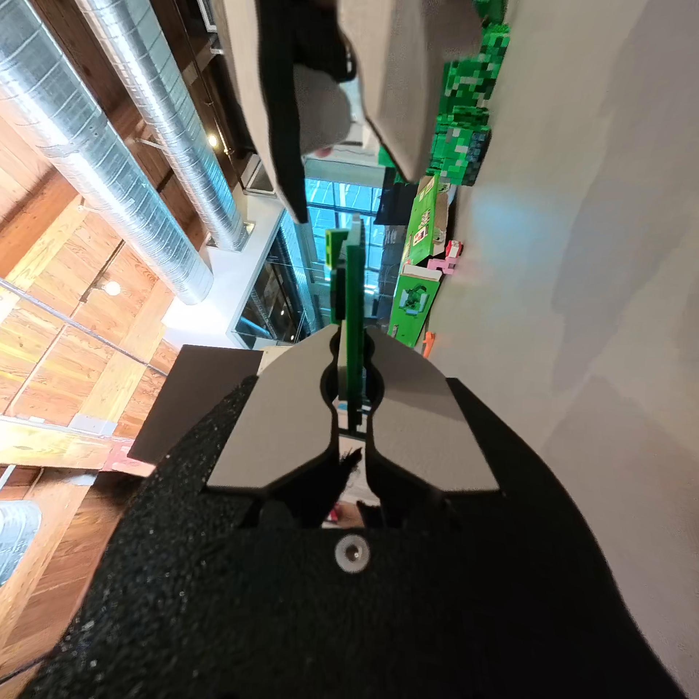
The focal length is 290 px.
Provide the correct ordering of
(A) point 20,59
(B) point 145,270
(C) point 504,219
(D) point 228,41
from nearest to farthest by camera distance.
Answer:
(D) point 228,41, (C) point 504,219, (A) point 20,59, (B) point 145,270

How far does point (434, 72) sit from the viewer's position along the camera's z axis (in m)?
0.08

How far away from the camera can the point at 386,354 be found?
0.11 meters

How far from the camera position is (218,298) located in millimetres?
3275

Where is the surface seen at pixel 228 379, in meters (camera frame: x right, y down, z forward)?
(-0.277, 0.069, 0.669)

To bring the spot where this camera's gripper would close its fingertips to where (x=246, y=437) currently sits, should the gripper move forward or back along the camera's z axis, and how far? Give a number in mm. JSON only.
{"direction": "back", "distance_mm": 69}

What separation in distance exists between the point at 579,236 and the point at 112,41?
9.907ft

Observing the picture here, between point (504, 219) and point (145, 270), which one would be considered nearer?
point (504, 219)

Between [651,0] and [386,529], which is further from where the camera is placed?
[651,0]

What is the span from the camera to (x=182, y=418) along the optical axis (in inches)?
25.83

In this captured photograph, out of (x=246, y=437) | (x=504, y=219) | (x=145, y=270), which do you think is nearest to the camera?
(x=246, y=437)

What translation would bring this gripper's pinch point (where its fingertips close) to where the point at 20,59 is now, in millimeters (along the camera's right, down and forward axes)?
(-1623, -1421, 1304)

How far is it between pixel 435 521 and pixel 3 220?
3176mm

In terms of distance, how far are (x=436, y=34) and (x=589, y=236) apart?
0.369ft

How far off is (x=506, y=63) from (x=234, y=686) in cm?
56.0

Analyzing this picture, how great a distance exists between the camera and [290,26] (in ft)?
0.38

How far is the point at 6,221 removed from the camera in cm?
200.2

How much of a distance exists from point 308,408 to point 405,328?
62.8cm

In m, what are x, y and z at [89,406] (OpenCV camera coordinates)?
(-2.450, 0.537, 2.762)

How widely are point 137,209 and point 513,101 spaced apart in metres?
2.74

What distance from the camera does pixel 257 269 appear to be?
3.48m

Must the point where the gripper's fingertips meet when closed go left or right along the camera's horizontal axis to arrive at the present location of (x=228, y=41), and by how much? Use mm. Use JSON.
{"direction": "left", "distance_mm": 53}

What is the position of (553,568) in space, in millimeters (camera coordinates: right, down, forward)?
(36, 38, 51)

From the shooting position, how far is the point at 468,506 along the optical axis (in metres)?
0.06

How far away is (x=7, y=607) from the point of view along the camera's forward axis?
2.15 m

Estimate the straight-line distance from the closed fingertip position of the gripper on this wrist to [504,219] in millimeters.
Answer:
210
